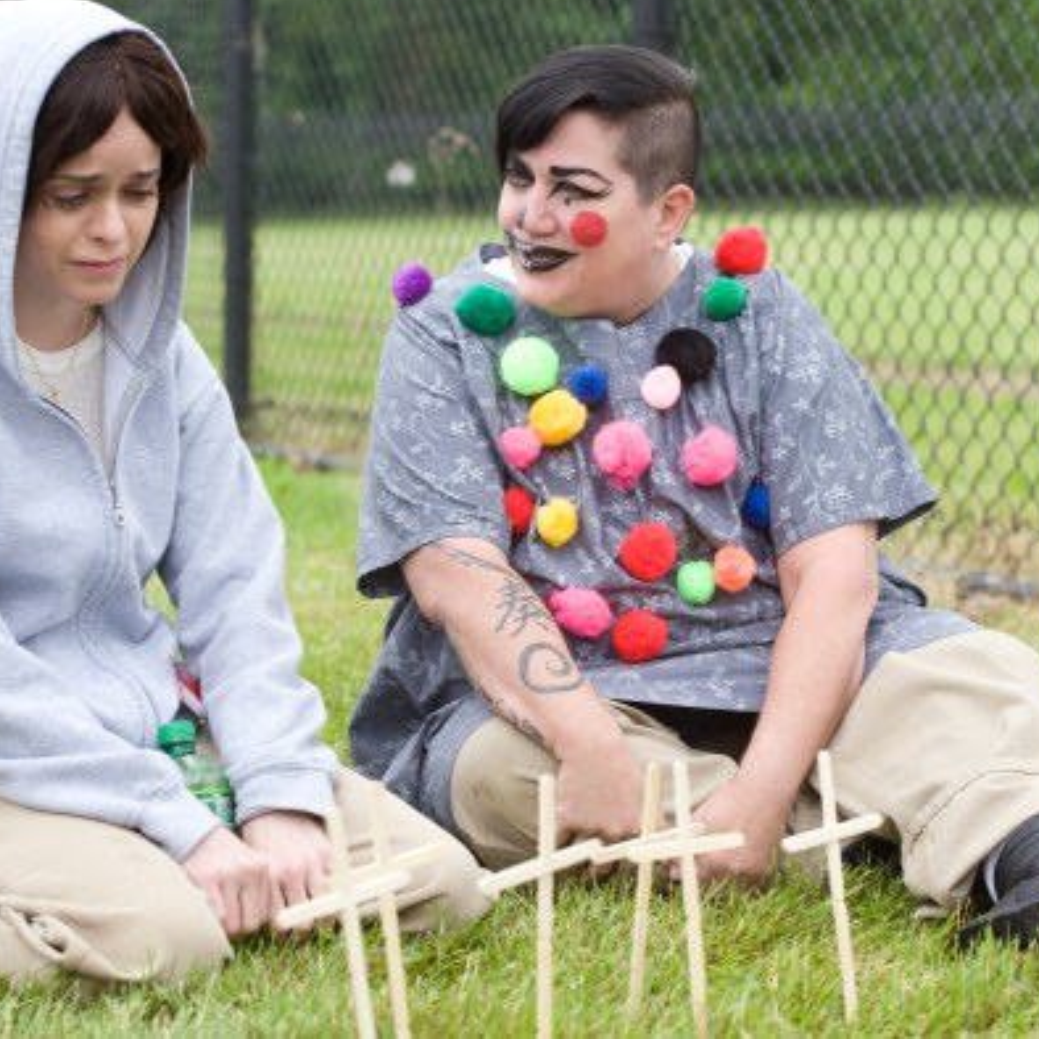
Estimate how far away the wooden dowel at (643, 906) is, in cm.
205.5
